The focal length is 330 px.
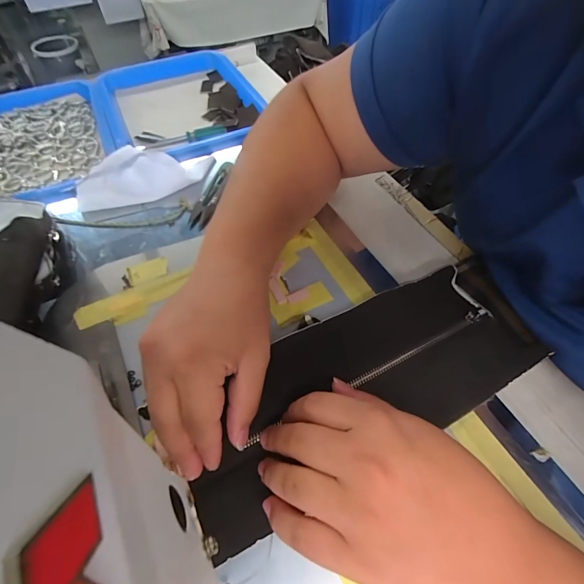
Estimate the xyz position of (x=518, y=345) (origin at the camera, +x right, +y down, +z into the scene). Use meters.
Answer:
(0.200, 0.047, 0.292)

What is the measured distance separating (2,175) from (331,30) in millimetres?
2270

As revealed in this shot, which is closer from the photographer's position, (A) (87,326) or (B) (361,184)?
(A) (87,326)

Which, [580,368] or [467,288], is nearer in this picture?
[580,368]

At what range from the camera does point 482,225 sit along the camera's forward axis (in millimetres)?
304

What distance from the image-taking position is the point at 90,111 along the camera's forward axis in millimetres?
525

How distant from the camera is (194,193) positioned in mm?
399

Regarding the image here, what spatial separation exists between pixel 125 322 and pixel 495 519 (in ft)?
0.987

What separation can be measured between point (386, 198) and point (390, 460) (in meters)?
0.333

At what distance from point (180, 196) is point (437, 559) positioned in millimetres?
399

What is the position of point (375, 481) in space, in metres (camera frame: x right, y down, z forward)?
(0.042, 0.096, 0.167)

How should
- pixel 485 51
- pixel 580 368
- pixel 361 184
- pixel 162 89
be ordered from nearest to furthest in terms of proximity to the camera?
1. pixel 485 51
2. pixel 580 368
3. pixel 361 184
4. pixel 162 89

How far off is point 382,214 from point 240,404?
29.0 centimetres

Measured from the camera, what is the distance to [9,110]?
20.37 inches

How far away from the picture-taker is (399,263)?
0.361 metres

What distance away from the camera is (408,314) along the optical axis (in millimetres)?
304

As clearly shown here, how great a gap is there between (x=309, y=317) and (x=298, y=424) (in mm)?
111

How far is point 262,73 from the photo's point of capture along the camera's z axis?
65.6cm

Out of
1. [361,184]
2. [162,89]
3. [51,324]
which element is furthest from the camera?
[162,89]

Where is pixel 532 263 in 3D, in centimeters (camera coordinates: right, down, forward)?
(20.0, -2.4, 27.5)

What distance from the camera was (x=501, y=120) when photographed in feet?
0.730

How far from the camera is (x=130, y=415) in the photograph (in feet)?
0.835

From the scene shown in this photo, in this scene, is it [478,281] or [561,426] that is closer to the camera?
[561,426]
